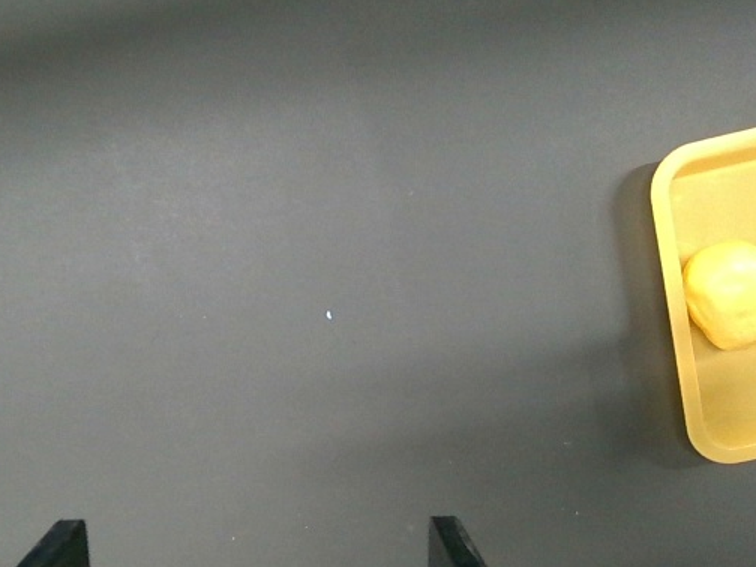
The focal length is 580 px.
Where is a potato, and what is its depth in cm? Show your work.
Pixel: (728, 293)
Opposite edges: (727, 240), (727, 350)
Apparent size = 350 − 240 = 110 px
True size ≈ 8.8 cm
Distance from the camera = focal length × true size ÷ apparent size = 580 × 8.8 ÷ 110 = 46.4 cm
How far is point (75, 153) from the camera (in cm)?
49.0
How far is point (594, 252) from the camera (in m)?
0.489
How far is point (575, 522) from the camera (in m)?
0.517
